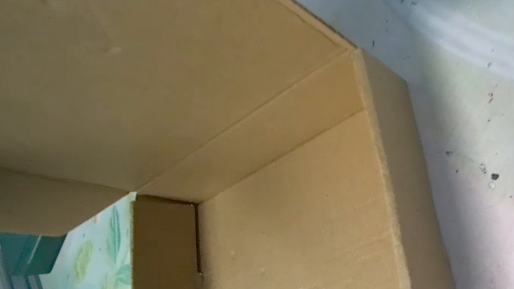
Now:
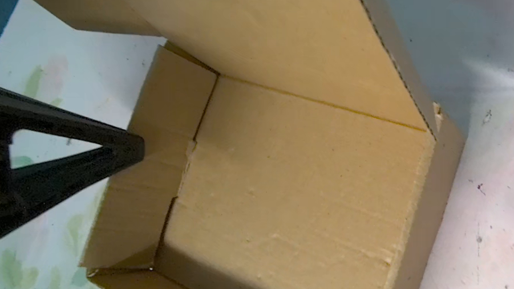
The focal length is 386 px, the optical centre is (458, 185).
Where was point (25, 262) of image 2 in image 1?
hidden
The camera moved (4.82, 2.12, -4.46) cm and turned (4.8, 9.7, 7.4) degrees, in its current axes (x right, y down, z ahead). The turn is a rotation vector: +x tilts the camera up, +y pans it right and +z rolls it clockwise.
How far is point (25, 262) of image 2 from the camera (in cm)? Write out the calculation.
In image 1: hidden, so can't triangulate
Depth by eye ≈ 31.9 cm
